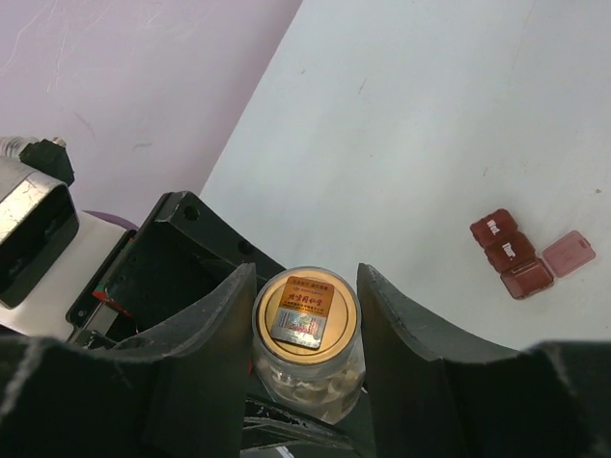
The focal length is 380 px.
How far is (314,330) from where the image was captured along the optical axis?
0.135 meters

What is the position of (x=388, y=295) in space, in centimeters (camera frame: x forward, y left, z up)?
(10.8, -2.4, -1.9)

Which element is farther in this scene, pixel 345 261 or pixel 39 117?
pixel 39 117

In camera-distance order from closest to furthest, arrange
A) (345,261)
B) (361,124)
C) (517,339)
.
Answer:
(517,339)
(345,261)
(361,124)

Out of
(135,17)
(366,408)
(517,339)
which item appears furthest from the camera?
(135,17)

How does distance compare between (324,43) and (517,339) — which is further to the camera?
(324,43)

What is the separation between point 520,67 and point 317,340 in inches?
17.51

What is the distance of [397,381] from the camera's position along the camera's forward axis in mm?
84

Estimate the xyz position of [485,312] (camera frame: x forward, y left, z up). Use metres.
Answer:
(0.375, -0.181, -0.084)

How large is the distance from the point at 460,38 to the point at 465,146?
161mm

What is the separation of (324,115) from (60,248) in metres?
0.490

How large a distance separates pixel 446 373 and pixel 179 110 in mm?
731

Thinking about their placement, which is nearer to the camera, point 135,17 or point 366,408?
point 366,408

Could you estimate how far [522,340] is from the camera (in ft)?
1.142

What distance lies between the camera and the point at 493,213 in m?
0.376

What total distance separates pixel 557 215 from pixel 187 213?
1.145 feet

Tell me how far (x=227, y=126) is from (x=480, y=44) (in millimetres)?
487

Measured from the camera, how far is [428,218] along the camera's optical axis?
17.35 inches

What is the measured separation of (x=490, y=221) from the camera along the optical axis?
37.6 cm

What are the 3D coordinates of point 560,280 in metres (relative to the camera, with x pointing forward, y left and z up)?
(0.345, -0.237, -0.048)

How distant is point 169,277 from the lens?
188mm

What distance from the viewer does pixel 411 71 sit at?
0.519 meters

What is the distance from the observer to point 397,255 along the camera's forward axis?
0.450 m
